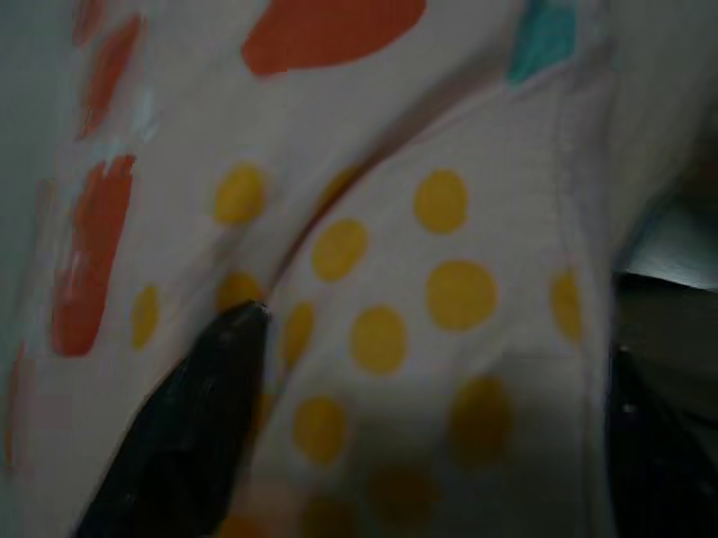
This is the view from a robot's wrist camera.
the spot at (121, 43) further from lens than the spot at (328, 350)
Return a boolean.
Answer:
True
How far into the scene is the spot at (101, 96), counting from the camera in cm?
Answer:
15.2cm
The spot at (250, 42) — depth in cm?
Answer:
11.7cm
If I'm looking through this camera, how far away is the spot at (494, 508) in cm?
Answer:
7.2cm
